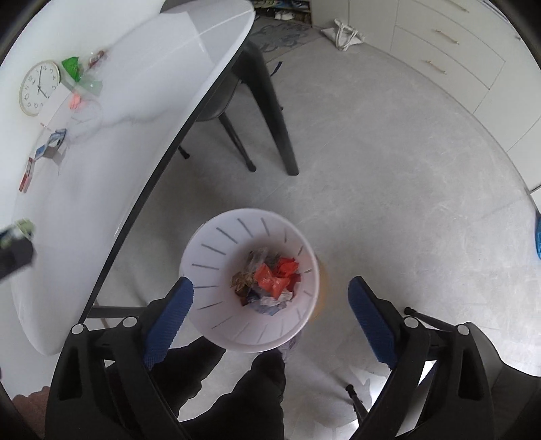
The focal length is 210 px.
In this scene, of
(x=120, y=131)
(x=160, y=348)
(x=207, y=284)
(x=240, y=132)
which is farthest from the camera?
(x=240, y=132)

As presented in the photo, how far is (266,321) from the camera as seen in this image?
0.446m

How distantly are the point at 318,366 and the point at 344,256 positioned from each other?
0.491m

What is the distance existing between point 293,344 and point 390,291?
1.495 feet

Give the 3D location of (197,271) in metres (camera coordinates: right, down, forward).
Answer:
(-0.147, 0.099, 0.399)

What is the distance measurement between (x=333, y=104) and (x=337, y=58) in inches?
22.11

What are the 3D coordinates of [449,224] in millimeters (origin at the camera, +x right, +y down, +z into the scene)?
(877, 6, 742)

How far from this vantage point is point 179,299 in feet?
0.304

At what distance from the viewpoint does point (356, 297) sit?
0.097 m

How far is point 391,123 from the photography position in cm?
92.3

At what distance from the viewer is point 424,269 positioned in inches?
28.57

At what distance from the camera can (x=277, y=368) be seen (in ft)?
1.934

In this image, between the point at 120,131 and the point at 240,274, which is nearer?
the point at 120,131

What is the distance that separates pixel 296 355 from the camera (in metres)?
0.744

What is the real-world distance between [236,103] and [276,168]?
0.571m

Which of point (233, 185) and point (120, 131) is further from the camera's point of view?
point (233, 185)

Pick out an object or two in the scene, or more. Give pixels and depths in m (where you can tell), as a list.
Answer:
- clock (37,88)
- red snack wrapper (276,276): 0.472 m
- red packet (25,176)
- chair (216,104): 0.576 m
- bin (216,257): 0.453 m

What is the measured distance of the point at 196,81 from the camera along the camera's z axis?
0.173 m
